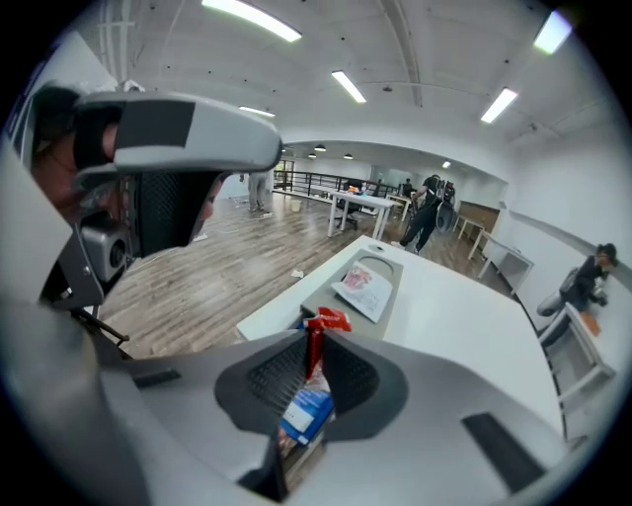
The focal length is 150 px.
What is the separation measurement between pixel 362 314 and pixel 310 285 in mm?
167

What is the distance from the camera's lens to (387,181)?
15.864 ft

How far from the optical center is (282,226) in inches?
105.02

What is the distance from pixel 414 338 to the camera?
23.5cm

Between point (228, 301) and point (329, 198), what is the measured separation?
5.05 metres

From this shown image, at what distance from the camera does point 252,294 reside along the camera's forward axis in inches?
48.99

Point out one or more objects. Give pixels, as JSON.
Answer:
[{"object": "blue-and-red packet", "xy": [307, 408]}]

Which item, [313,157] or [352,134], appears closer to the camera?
[352,134]

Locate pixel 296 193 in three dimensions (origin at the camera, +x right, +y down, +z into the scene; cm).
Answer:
(-80.5, -241.5, 538.9)

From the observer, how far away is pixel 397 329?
0.833 ft

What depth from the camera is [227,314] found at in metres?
1.02

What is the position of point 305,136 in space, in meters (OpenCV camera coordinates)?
(-0.422, -4.125, 4.316)

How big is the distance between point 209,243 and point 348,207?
2320mm

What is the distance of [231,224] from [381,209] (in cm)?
255.6

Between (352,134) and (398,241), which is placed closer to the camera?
(398,241)

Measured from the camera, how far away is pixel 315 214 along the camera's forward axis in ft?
11.59

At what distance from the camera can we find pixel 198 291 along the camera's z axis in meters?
1.15

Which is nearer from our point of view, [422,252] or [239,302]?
[239,302]
